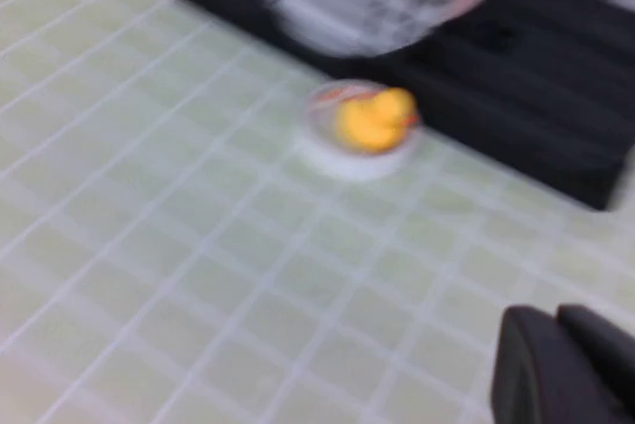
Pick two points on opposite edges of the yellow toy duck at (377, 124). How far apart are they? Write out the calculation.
True span ≈ 4.4 cm
Endpoints: (370, 96), (385, 151)
Span in the image = √((385 − 370)² + (151 − 96)²) = 57 px
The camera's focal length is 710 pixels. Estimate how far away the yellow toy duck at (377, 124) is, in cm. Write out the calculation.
Distance from the camera = focal length × true span / span in the image = 710 × 4.4 / 57 = 54.8 cm
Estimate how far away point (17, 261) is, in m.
0.440
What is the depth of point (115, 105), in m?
0.542
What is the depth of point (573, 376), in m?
0.092
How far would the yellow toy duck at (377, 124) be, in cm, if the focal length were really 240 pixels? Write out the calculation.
Distance from the camera = focal length × true span / span in the image = 240 × 4.4 / 57 = 18.5 cm
